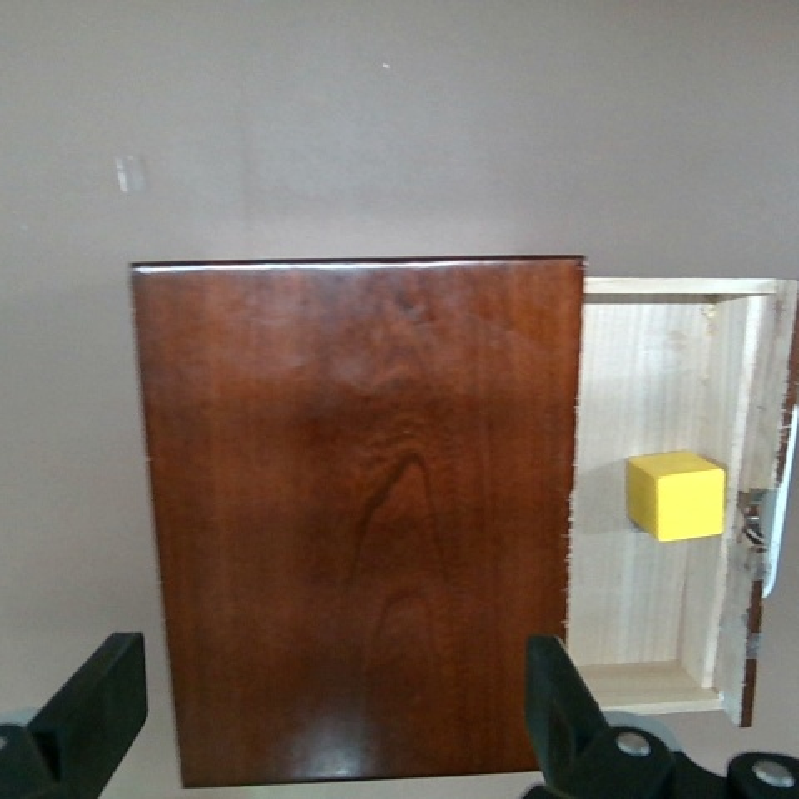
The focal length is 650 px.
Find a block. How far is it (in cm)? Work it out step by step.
Pixel: (674, 486)
Edge pixels: (675, 451), (675, 540)
Size in the image = 540 - 451 = 89 px
Physical size ≈ 6.7 cm
Distance = focal length * physical size / size in the image = 650 * 6.7 / 89 = 48.9 cm
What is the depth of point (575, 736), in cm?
11.2
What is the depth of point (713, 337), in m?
0.471
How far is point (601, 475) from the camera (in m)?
0.494
